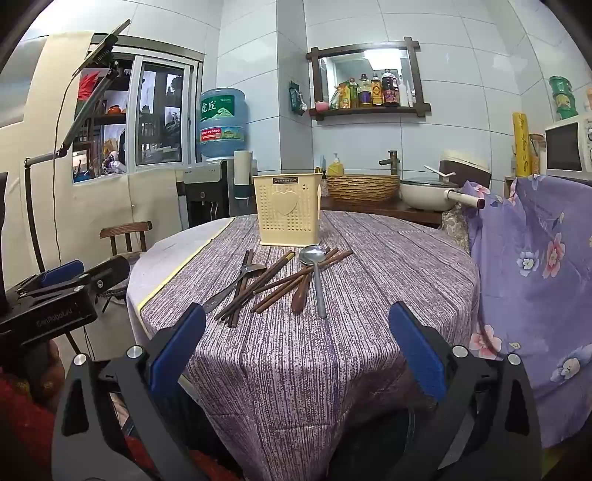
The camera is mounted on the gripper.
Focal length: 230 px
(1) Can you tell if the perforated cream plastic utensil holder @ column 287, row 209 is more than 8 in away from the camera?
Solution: Yes
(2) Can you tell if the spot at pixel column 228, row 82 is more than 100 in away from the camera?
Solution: No
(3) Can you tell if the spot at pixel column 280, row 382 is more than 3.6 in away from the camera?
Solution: Yes
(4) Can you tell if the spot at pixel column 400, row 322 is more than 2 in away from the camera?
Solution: Yes
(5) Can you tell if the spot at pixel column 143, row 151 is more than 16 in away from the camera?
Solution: Yes
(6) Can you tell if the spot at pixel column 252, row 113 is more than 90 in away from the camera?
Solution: No
